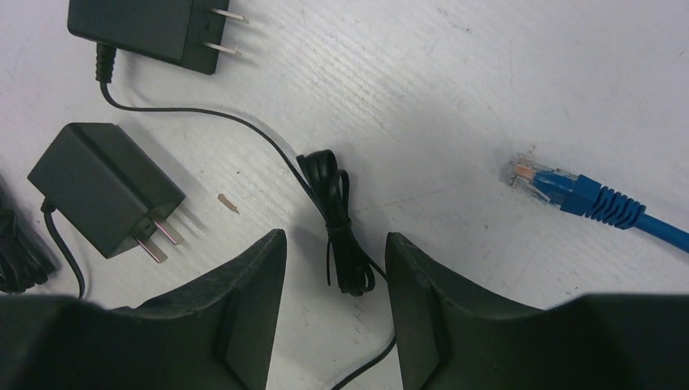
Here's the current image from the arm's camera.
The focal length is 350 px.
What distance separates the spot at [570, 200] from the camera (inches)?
About 4.9 in.

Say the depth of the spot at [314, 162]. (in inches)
About 5.4 in.

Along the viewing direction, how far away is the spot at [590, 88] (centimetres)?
About 13.1 cm.

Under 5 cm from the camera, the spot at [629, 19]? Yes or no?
No.

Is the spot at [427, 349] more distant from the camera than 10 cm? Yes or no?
No.

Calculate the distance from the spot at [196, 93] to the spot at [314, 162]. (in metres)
About 0.065 m.

